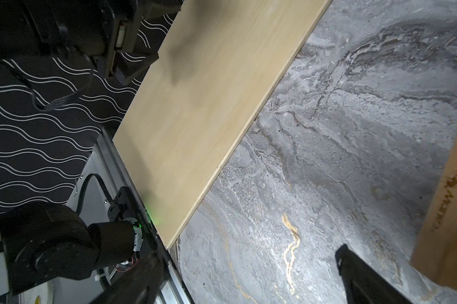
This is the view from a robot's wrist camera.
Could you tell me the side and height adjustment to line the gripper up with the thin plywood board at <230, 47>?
Move the gripper 37 mm to the left and 106 mm up.
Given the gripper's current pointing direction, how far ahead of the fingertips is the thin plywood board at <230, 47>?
267 mm along the approach axis.
